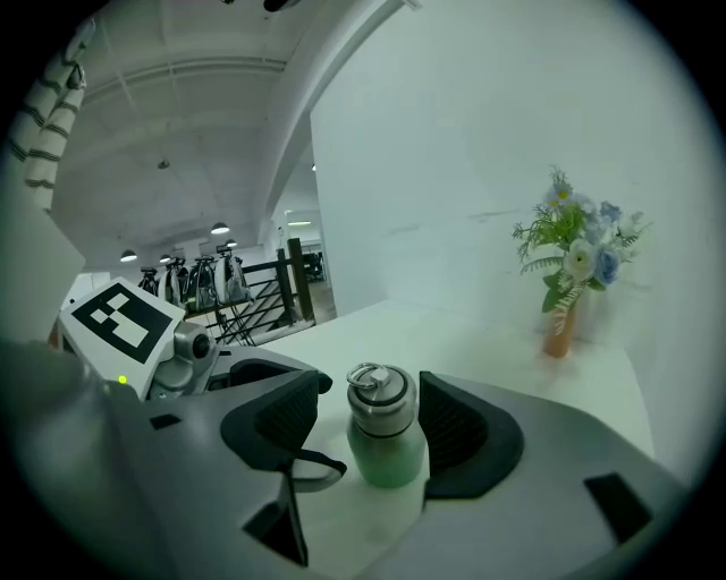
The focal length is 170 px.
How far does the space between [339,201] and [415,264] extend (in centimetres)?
60.8

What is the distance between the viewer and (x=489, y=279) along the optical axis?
391mm

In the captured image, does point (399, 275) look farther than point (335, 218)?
No

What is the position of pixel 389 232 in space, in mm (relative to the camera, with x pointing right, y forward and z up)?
(104, 655, 222)

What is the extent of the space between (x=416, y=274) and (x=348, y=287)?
0.530m

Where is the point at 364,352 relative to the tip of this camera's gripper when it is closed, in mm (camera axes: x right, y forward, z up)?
(10, 278, -98)

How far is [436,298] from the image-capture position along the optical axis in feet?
1.801

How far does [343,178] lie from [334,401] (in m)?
0.974

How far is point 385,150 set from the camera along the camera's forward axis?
553mm

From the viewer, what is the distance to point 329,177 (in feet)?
3.074

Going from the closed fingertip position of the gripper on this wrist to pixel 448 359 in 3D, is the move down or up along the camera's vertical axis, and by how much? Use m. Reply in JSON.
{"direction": "down", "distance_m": 0.091}

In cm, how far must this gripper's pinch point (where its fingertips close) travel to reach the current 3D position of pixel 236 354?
10.3

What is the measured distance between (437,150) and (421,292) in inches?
18.48

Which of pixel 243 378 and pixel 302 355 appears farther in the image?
pixel 302 355

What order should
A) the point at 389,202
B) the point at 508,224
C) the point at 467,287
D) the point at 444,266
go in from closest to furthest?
the point at 508,224
the point at 467,287
the point at 444,266
the point at 389,202

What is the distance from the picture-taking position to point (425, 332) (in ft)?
1.414

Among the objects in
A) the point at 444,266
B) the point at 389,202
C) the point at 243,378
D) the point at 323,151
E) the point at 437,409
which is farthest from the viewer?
the point at 323,151

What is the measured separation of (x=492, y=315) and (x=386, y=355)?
31.3 cm

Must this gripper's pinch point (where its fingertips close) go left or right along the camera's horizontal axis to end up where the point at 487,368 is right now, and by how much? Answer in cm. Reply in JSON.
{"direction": "right", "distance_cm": 23.6}

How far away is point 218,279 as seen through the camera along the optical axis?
1193 mm

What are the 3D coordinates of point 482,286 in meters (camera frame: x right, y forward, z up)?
(0.324, 0.410, 0.007)

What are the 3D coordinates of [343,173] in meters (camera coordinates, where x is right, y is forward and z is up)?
(-0.109, 0.814, 0.617)

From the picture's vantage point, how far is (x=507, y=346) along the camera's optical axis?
0.299 m

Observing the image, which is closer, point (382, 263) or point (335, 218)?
point (382, 263)

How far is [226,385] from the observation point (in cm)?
9.6

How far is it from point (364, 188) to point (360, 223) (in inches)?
6.54

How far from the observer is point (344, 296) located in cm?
112.0
